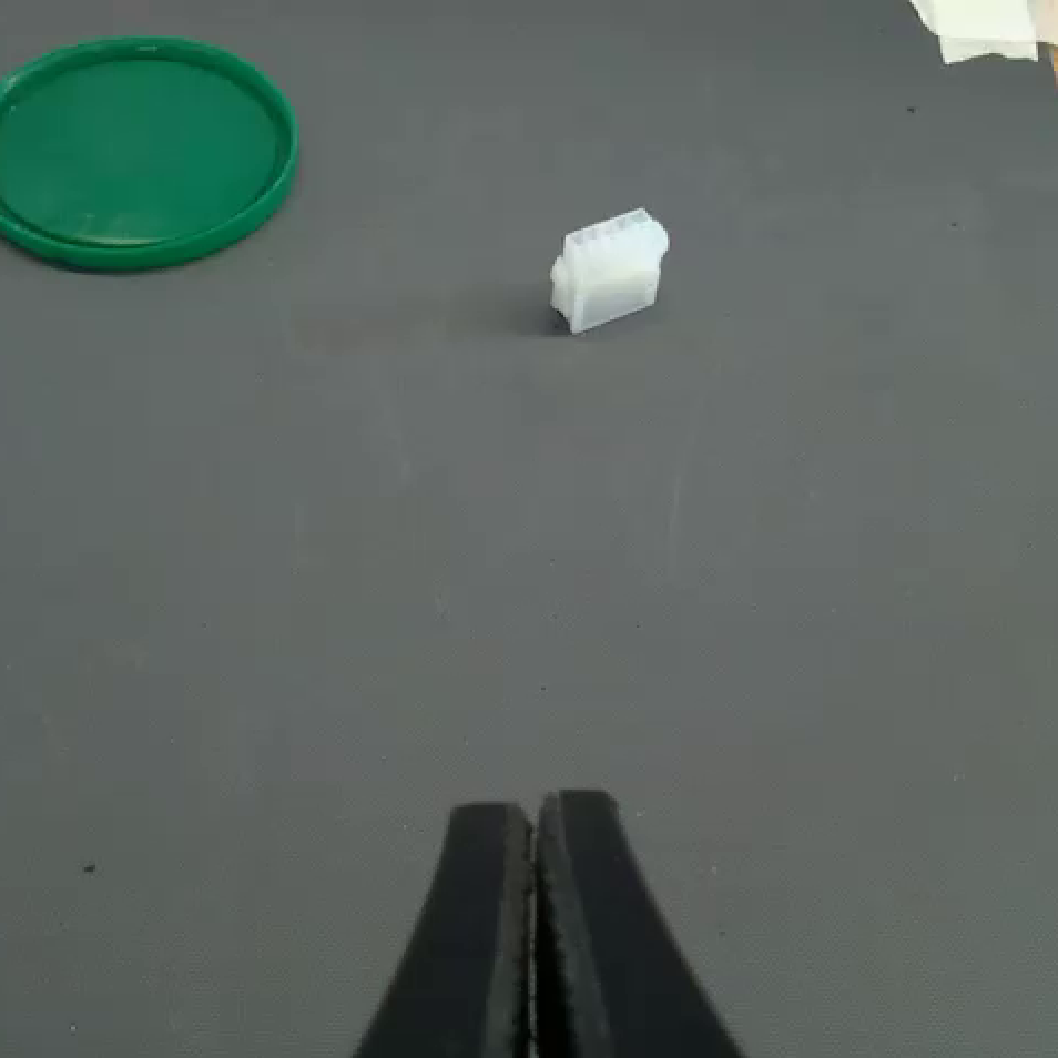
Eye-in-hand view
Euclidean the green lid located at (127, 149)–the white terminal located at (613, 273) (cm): 13.8
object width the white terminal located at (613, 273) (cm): 3.1
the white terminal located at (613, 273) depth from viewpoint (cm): 33.3
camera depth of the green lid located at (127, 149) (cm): 36.6
